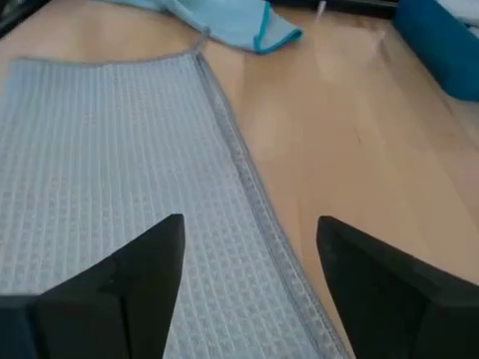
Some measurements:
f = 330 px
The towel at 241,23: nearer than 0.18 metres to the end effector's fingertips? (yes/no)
no
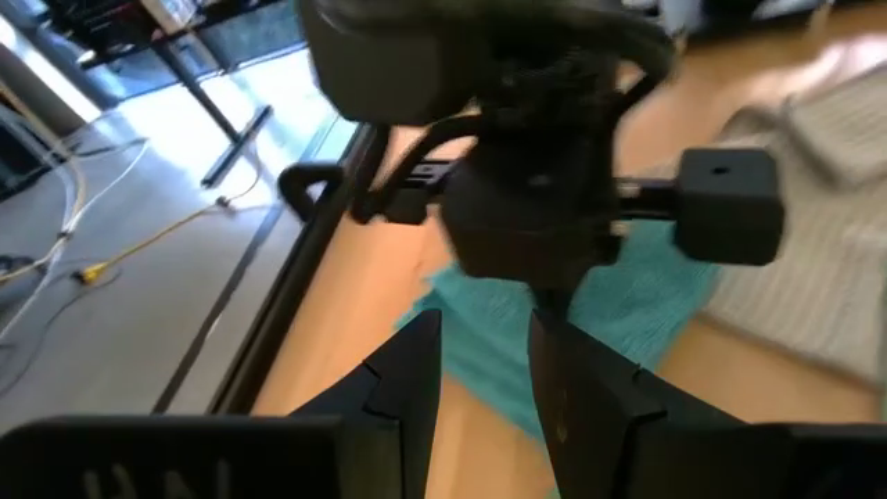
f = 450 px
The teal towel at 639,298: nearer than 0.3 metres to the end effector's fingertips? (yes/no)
yes
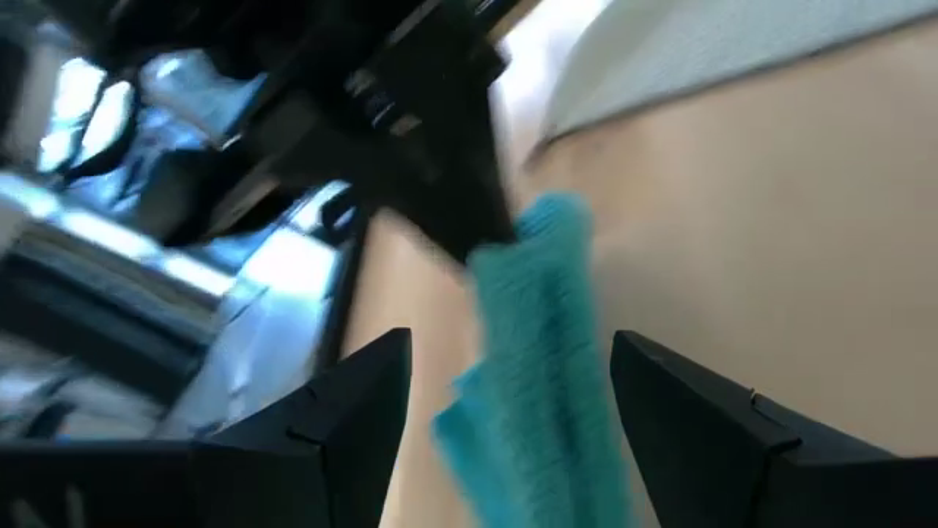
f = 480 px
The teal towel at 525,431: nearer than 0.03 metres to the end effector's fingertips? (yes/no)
no
